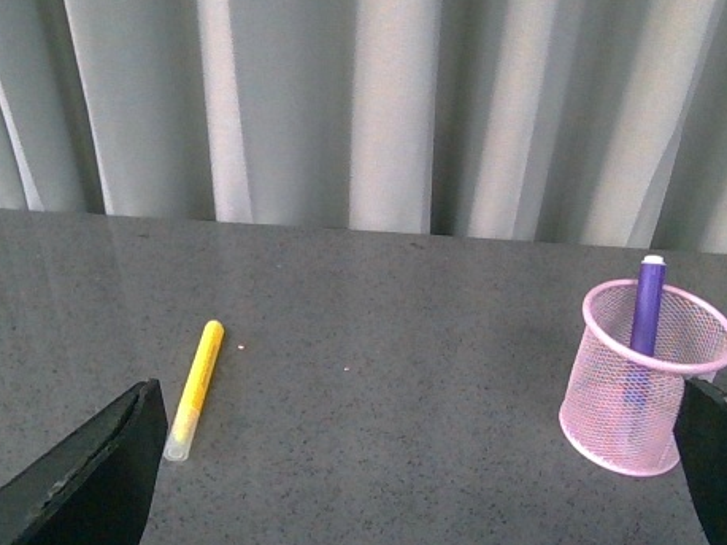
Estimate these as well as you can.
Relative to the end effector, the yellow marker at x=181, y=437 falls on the left.
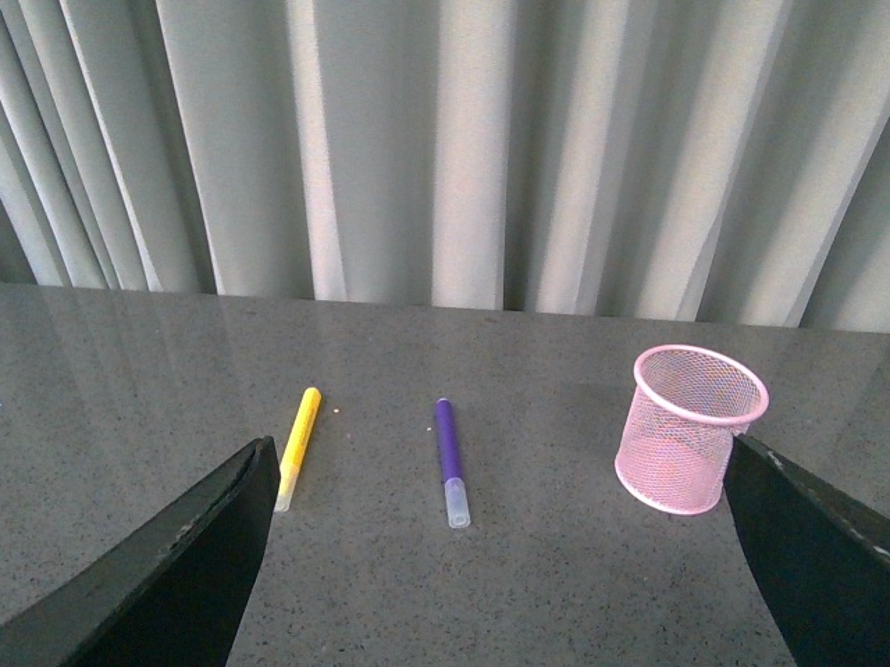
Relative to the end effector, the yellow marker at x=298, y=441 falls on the left.
